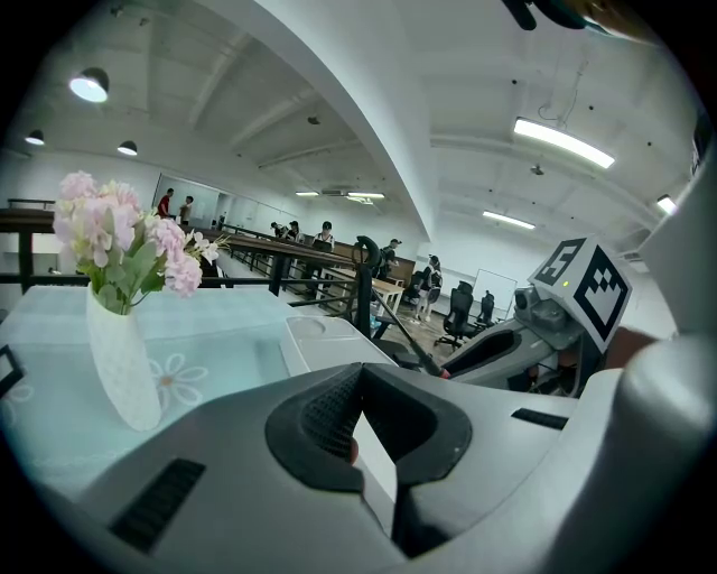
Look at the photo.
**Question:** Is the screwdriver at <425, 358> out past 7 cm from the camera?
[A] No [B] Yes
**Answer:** B

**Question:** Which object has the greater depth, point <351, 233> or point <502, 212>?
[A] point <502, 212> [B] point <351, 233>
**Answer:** B

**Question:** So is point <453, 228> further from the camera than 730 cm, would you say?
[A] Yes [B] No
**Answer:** B

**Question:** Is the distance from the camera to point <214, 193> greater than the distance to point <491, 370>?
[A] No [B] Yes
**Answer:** B

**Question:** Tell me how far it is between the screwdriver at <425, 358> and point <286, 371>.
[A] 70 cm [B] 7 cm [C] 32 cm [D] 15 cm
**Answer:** C

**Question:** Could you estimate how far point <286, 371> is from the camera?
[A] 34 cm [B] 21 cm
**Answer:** A

